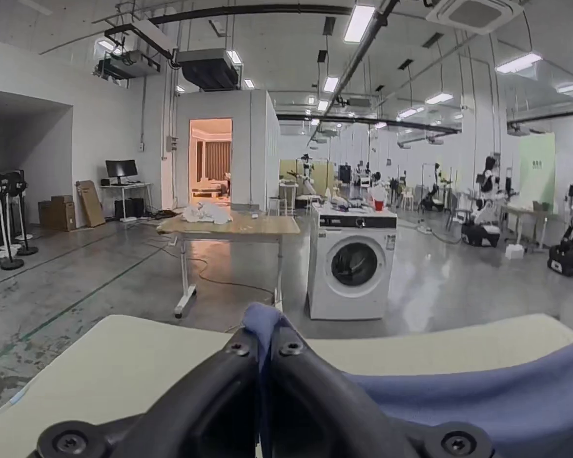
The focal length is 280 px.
Question: How far away does the point at <153, 308> sit from the point where this was shot?
Answer: 6.6 feet

Question: Estimate the camera's range to the point at <154, 159>.
Answer: 18.9 feet

Question: Tell me the distance from the viewpoint to the point at <105, 73>.
Answer: 14.9 feet

